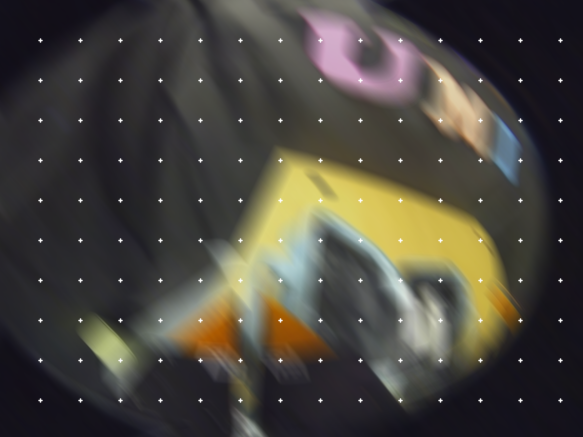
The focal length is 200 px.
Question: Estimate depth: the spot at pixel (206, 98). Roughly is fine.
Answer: 44 centimetres

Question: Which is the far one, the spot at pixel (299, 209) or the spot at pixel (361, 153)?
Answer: the spot at pixel (361, 153)

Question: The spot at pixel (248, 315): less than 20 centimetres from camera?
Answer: yes

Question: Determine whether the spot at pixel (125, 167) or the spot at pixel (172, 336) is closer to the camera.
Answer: the spot at pixel (125, 167)

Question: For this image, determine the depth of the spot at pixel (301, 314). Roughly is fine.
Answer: 16 centimetres

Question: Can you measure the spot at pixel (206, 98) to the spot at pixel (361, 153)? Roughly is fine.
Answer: 53 centimetres

